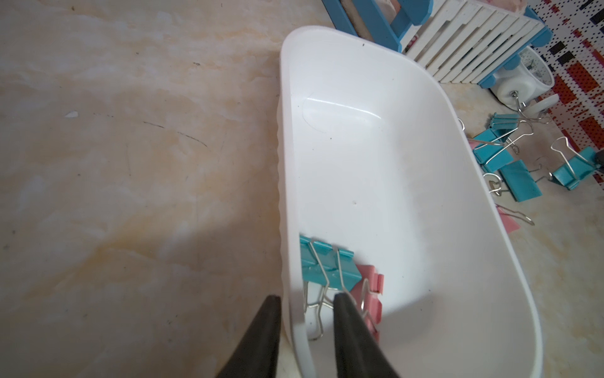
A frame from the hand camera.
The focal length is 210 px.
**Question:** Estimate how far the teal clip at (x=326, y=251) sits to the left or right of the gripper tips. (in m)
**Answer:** That's 0.017 metres right.

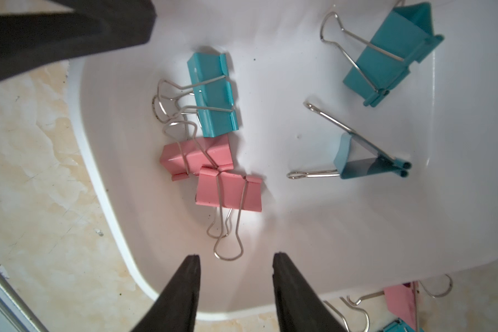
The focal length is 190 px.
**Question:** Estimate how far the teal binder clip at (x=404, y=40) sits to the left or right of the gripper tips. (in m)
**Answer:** That's 0.091 metres right.

